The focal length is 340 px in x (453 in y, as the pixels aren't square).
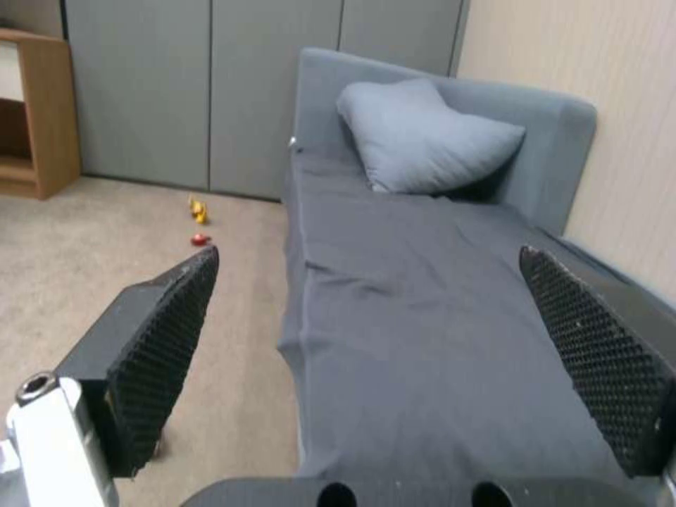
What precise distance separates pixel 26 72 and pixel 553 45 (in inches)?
68.47

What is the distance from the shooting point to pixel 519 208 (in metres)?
1.027

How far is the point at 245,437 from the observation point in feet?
2.165

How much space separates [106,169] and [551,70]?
1794 millimetres

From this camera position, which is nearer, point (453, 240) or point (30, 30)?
point (453, 240)

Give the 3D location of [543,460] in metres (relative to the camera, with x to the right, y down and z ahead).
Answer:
(0.216, 0.166, 0.363)

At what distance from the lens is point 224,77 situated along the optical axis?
5.001 feet

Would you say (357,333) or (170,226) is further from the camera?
(170,226)

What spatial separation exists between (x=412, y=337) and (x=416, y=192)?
62.1cm

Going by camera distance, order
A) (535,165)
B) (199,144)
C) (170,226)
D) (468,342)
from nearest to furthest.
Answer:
(468,342), (535,165), (170,226), (199,144)

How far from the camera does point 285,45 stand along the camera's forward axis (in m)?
1.533

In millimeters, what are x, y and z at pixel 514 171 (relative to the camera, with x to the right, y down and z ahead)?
(527, -187, 1036)

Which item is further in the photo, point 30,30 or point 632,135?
point 30,30

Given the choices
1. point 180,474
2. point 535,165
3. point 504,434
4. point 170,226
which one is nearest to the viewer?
point 504,434

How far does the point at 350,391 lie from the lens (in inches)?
13.62

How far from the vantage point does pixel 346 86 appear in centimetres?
148.7

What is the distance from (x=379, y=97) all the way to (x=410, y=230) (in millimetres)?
581

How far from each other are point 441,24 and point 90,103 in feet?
5.275

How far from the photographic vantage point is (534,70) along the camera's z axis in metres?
1.123

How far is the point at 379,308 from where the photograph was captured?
1.550ft

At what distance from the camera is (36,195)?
1.286 metres

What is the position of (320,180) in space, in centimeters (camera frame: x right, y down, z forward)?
(-5.5, -14.7, 91.9)

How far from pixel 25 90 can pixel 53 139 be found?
18.0 cm
